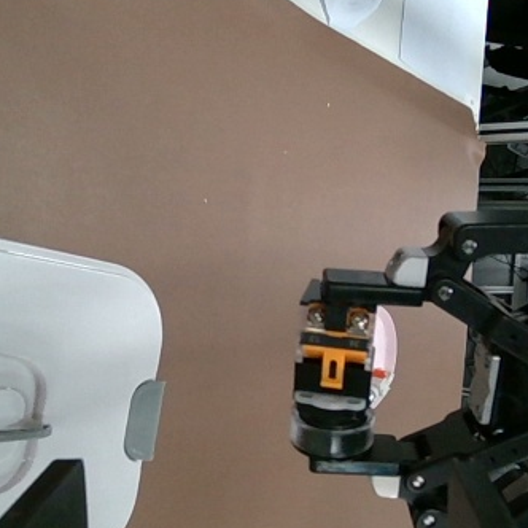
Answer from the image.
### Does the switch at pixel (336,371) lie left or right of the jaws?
Going by the photo, right.

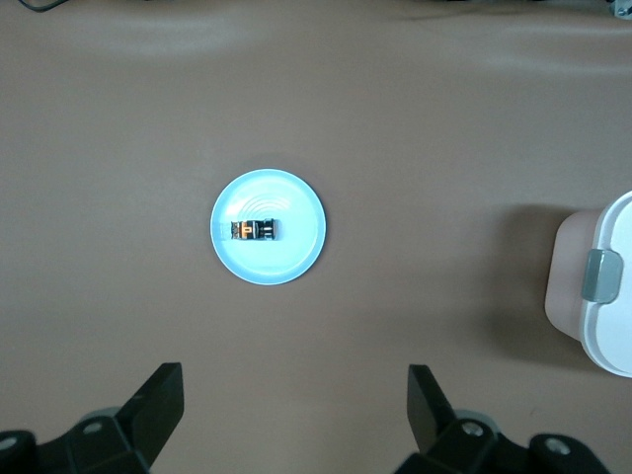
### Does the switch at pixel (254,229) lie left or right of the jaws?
Going by the photo, left.

